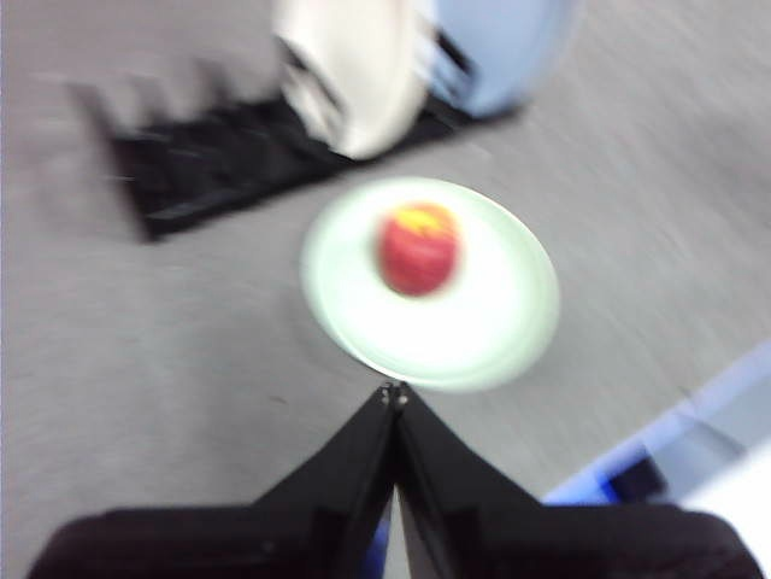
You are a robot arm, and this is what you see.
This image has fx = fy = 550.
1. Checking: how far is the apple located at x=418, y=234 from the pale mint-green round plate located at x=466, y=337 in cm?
9.3 centimetres
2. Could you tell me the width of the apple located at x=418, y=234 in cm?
6.3 centimetres
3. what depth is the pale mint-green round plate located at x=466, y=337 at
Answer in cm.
44.4 centimetres
